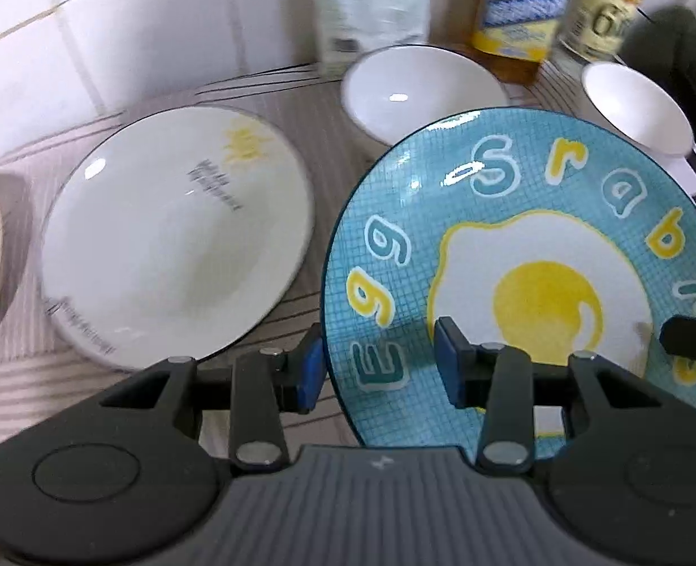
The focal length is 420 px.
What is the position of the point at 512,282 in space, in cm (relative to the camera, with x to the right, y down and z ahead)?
(7.2, 0.1, 17.4)

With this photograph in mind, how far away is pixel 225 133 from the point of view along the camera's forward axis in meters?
0.28

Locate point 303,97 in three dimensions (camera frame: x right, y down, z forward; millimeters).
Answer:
(-38, -151, 318)

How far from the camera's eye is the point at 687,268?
15.2 centimetres

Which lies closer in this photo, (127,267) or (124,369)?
(124,369)

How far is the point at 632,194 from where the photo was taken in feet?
0.55

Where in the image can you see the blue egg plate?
(534, 234)

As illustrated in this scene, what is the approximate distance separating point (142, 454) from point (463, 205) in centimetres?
16.0

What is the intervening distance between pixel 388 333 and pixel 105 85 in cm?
33.5

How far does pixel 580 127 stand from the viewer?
17.0 centimetres

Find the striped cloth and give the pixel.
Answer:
(7, 392)

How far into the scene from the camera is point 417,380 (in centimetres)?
15.0

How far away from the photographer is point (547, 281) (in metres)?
0.17

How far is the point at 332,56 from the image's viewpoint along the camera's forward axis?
0.30 metres

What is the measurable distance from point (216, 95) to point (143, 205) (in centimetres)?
11.9

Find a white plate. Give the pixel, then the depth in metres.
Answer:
(177, 234), 0.264 metres

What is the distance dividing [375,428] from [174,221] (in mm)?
208

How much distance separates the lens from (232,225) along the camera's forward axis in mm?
264

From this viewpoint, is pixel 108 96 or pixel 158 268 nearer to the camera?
pixel 158 268

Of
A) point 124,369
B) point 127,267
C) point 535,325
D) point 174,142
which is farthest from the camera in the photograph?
point 174,142
